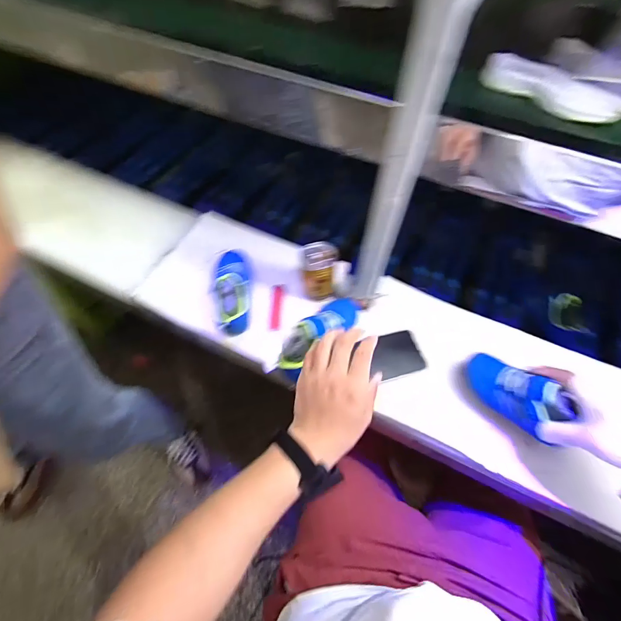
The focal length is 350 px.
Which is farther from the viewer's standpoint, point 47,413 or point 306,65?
point 306,65

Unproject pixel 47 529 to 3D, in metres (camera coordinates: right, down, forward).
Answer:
(-0.784, 0.653, 1.029)

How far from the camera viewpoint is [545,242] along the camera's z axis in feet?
2.557

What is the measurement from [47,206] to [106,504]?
2.898 feet

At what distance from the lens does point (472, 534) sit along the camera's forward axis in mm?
550

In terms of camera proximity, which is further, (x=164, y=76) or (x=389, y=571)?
(x=164, y=76)

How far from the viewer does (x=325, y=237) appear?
35.28 inches

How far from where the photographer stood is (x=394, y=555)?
50.5 cm

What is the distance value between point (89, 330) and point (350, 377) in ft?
3.906

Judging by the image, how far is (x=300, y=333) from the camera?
50.8 cm

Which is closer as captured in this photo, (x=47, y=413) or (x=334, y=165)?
(x=47, y=413)

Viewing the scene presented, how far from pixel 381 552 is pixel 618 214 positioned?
68.2 cm

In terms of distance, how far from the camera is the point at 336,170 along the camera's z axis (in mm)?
956

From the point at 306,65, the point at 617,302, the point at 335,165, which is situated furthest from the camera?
the point at 335,165

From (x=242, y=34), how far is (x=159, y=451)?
116.8 centimetres

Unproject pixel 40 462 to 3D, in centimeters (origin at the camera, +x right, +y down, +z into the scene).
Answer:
(-83.8, 47.1, 107.2)

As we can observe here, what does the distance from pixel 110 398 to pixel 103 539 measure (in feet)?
2.189

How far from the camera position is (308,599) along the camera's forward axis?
47.9 cm

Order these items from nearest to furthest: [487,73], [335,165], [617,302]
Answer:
[487,73]
[617,302]
[335,165]

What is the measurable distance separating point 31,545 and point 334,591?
104.7 cm

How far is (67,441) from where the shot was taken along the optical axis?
621 mm

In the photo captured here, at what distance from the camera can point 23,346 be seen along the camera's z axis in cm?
49.3

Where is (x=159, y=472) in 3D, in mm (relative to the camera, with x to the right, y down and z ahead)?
(-500, 535, 1142)
